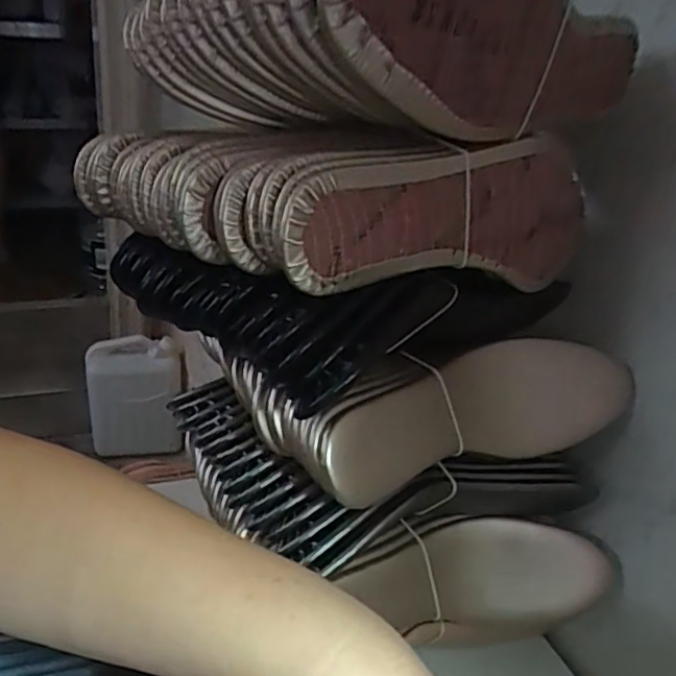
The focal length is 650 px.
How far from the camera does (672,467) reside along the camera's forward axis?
0.42 m

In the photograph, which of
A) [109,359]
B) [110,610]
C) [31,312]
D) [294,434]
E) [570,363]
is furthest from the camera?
[31,312]

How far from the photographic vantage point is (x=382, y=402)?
0.36 m

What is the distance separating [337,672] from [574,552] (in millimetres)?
310

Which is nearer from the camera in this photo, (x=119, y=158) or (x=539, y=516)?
(x=119, y=158)

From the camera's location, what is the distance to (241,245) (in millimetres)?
309

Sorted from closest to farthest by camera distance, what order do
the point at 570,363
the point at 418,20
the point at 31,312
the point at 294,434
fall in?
the point at 418,20 → the point at 294,434 → the point at 570,363 → the point at 31,312

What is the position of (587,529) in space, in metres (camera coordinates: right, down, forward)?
(0.179, 0.141, 0.484)

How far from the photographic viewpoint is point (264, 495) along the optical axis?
384 millimetres

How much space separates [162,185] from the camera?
0.33 m

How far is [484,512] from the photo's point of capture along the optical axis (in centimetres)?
45.9

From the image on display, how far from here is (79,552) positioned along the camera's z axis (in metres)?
0.22

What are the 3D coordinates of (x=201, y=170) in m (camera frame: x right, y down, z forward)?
(-0.065, -0.077, 0.308)

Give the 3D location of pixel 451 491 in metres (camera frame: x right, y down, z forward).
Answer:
(0.069, 0.097, 0.408)

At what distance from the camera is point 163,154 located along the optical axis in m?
0.34

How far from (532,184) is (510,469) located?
0.18m

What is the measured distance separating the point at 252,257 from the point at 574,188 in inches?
7.62

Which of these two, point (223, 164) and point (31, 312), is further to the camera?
point (31, 312)

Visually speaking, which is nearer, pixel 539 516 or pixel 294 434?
pixel 294 434

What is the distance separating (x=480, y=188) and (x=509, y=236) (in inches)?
1.29

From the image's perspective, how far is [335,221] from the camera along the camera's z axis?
29.3 centimetres

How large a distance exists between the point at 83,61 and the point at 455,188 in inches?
91.37

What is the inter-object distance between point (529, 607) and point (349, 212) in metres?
0.32
